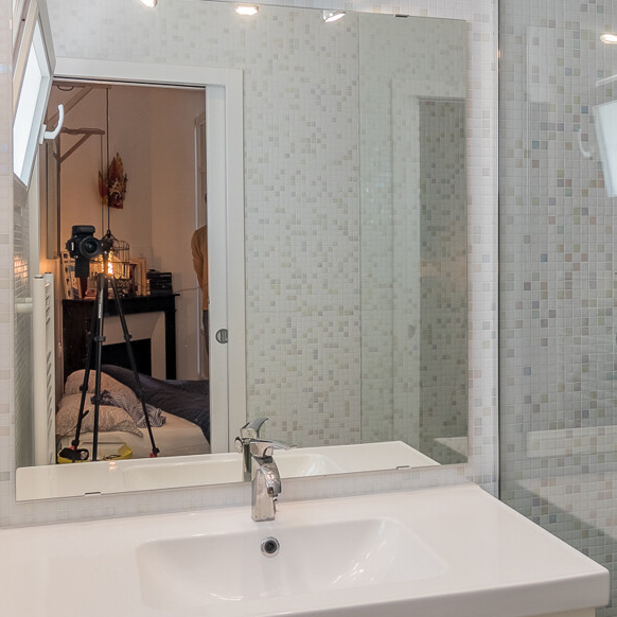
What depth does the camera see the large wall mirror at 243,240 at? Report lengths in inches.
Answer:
About 62.0in.
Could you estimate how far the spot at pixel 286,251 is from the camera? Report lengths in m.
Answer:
About 1.590m.
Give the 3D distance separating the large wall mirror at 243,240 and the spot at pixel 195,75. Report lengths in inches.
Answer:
About 10.4in.
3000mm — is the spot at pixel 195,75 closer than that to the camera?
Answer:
Yes.
